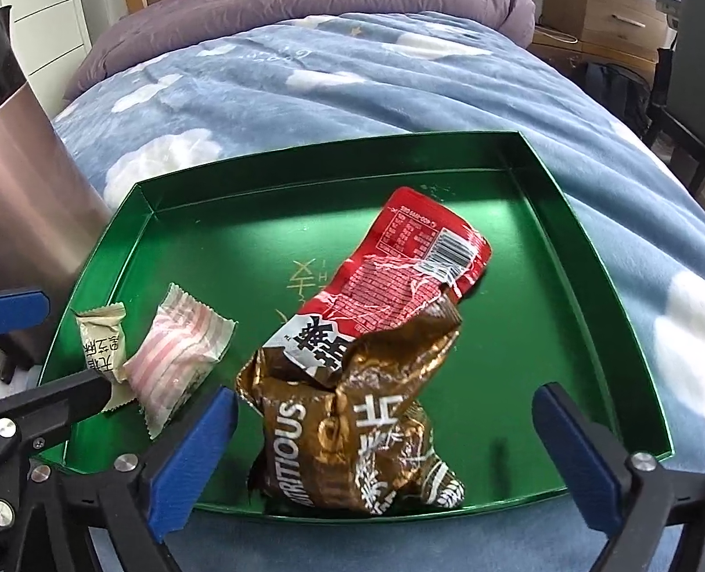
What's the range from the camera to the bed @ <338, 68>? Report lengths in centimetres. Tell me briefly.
It's 43.3 cm away.
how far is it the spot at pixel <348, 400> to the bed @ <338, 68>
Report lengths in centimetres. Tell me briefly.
Best guess: 47.7 cm.
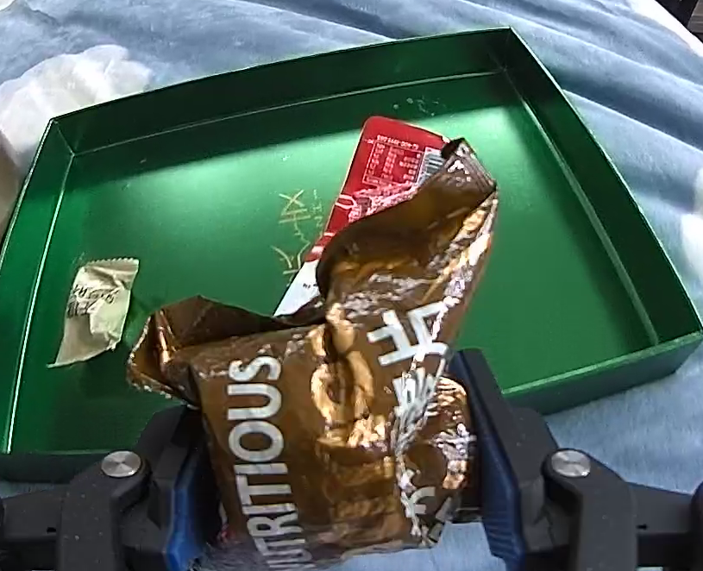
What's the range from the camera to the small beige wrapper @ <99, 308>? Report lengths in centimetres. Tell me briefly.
It's 21.3 cm away.
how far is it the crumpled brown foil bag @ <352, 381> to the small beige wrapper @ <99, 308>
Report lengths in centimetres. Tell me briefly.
Best guess: 17.6 cm.
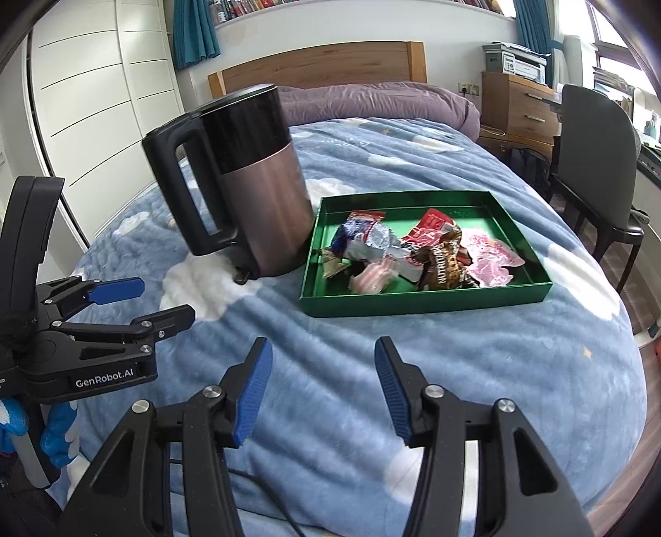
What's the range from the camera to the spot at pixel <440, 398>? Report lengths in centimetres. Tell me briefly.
It's 7.0 cm away.
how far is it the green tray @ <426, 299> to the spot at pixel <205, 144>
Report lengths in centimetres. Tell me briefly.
Best guess: 27.2 cm.
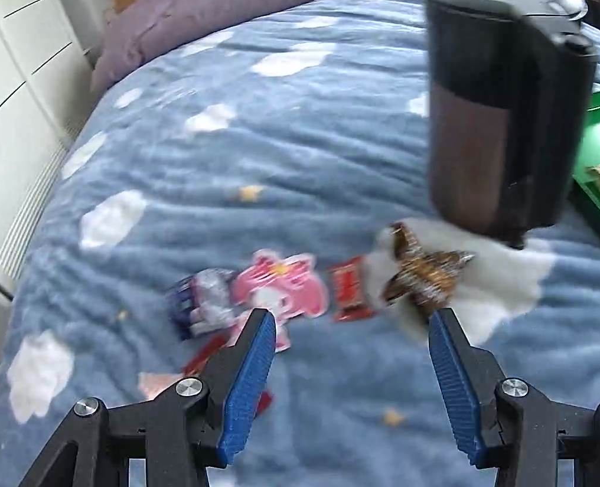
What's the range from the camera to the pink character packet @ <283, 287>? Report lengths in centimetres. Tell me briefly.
It's 35.1 cm away.
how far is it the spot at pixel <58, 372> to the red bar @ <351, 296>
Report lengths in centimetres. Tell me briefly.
Best guess: 40.3 cm.
